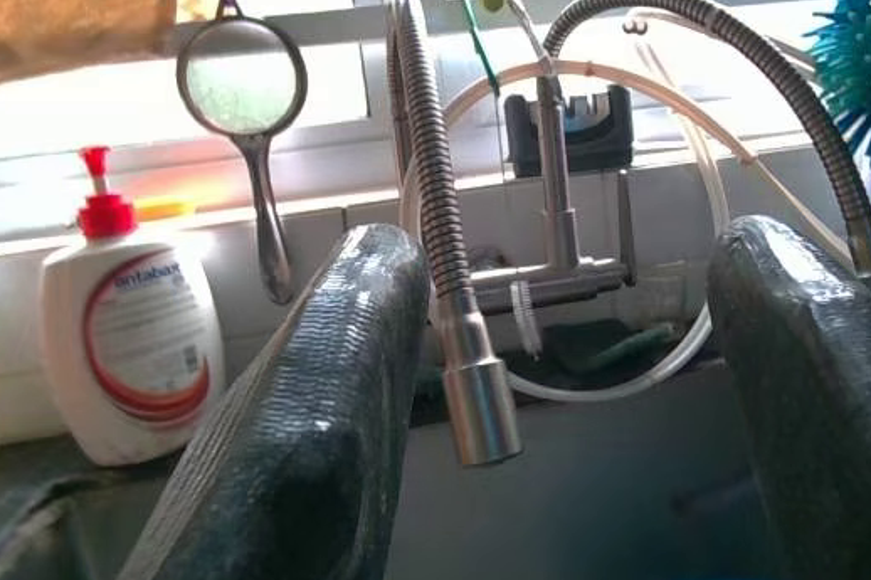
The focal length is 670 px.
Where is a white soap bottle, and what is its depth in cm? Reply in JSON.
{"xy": [131, 355], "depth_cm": 38.5}
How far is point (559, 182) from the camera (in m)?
0.43
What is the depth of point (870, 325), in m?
0.07
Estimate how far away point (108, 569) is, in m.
0.39
